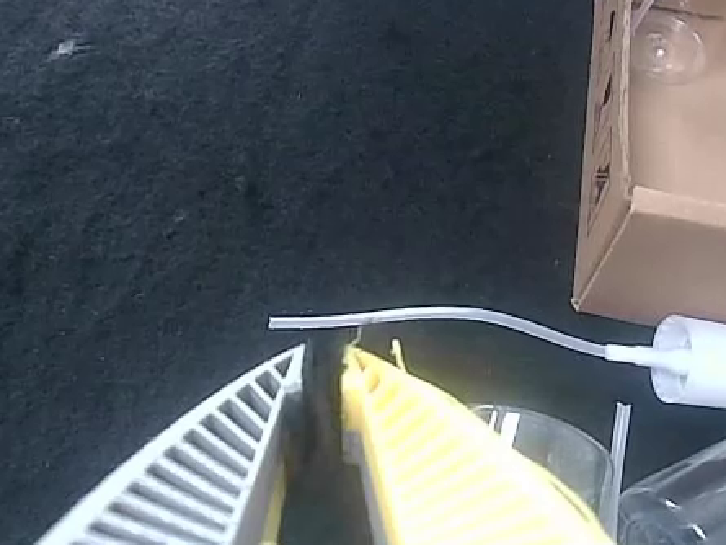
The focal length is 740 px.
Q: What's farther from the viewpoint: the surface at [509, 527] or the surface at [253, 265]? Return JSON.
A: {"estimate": "surface at [253, 265]"}
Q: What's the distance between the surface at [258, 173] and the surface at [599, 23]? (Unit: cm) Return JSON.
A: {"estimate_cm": 14.7}
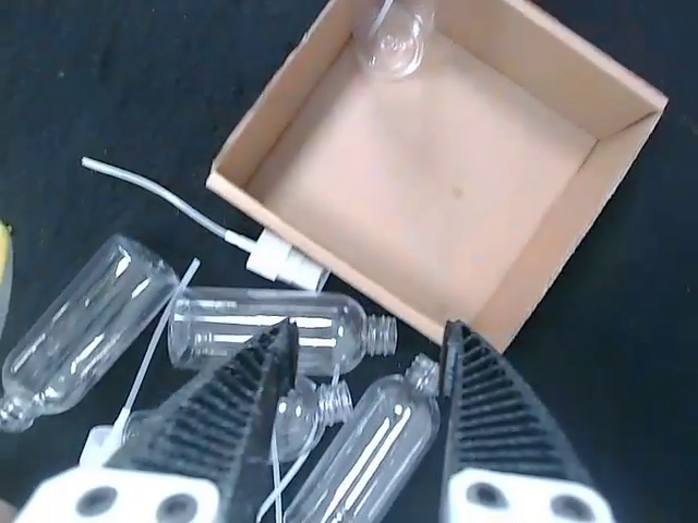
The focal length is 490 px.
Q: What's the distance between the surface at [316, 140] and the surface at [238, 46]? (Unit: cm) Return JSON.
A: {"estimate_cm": 7.1}
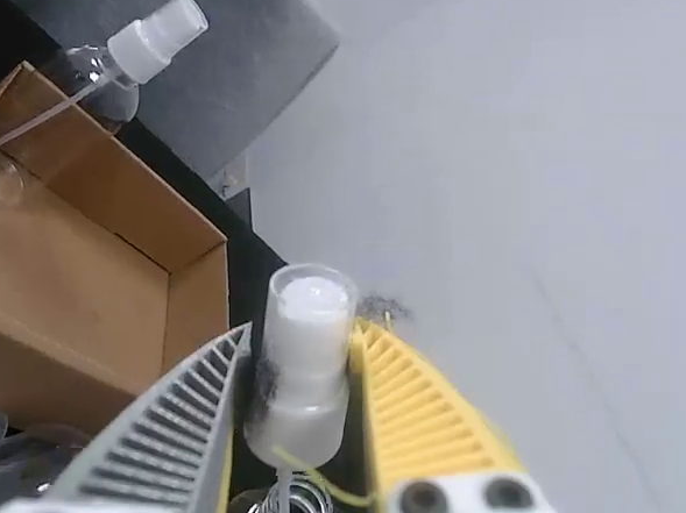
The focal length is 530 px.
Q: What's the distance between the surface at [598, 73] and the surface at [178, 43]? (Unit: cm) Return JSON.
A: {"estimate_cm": 93.1}
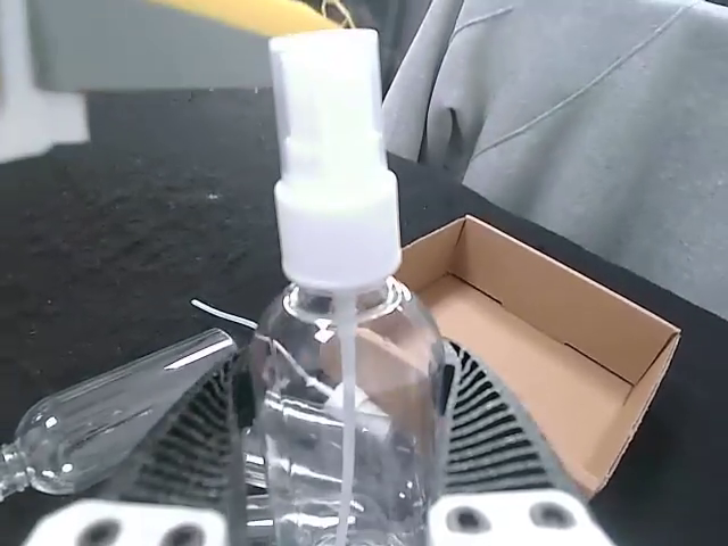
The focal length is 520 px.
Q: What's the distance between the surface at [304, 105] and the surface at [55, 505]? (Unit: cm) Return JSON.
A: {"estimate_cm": 21.6}
